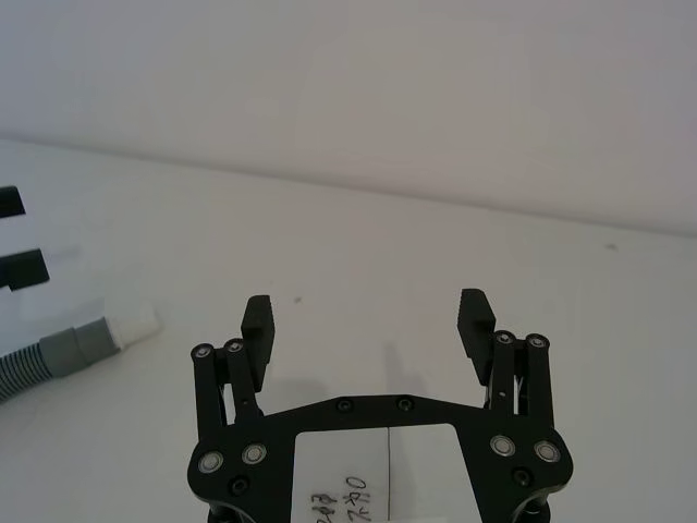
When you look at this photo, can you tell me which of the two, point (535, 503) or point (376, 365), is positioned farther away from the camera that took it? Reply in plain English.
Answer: Of point (535, 503) and point (376, 365), the more remote from the camera is point (376, 365).
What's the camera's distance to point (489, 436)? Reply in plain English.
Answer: The distance between the lens and point (489, 436) is 4.2 inches.
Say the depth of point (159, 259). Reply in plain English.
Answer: In this image, the depth of point (159, 259) is roughly 12.9 inches.
